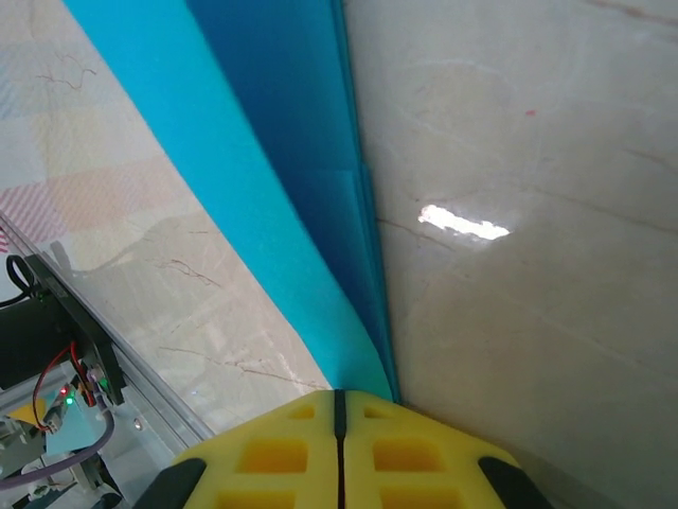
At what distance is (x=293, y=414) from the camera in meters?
0.078

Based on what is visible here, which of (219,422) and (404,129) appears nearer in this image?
(404,129)

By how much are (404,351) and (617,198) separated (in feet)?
0.151

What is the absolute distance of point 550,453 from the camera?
0.065m

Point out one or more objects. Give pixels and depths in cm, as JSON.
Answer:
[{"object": "paper plane", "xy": [265, 148], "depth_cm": 7.7}]

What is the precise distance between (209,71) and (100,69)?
7.9 cm

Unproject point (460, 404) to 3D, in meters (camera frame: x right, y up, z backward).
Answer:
(0.023, -0.027, -0.075)

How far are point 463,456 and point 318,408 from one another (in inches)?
1.13

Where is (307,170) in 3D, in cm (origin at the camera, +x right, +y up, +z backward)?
(-0.5, 1.5, -7.3)

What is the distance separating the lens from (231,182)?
9.0 cm

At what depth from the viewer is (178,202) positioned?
4.99 inches

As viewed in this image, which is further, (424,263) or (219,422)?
(219,422)

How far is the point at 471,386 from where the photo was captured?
0.071 m

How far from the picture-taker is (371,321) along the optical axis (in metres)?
0.078

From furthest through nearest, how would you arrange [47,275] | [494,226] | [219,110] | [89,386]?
[47,275] > [89,386] > [219,110] > [494,226]

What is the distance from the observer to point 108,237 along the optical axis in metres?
0.198

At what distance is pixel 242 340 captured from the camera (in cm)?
13.2

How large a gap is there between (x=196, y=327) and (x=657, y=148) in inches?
5.85
